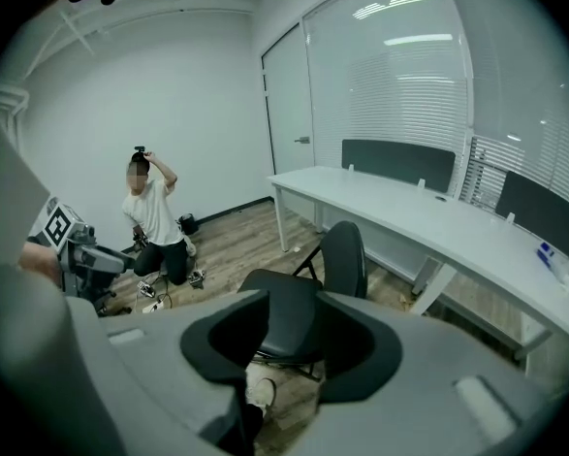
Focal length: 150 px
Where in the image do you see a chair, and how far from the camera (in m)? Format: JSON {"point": [302, 301], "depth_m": 0.61}
